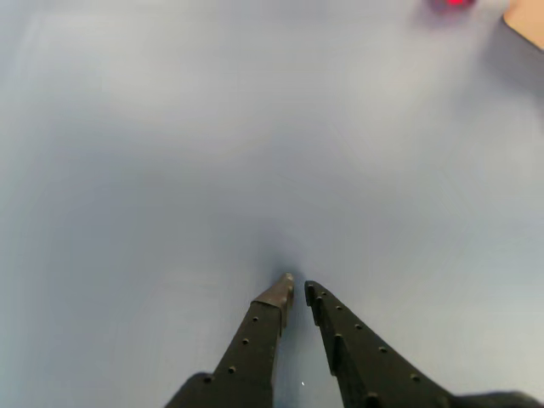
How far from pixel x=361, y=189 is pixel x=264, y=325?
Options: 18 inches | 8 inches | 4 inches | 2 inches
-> 4 inches
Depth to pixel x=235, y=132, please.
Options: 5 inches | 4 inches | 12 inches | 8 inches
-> 5 inches
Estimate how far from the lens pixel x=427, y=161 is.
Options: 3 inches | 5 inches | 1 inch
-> 5 inches
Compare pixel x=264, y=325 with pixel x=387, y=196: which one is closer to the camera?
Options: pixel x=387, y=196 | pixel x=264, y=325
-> pixel x=264, y=325
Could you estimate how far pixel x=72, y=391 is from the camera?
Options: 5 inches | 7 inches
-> 5 inches
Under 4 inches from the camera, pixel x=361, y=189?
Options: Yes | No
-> No
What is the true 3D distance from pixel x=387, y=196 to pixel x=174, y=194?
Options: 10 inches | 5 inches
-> 5 inches
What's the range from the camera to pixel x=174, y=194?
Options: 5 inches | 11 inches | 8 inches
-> 5 inches
